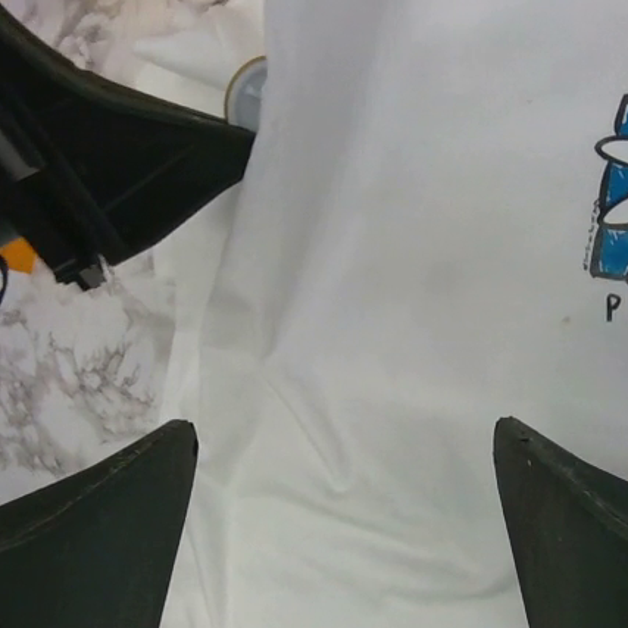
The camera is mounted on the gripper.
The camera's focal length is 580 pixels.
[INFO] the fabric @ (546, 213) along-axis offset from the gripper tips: 11.0 cm.
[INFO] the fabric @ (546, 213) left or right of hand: Right.
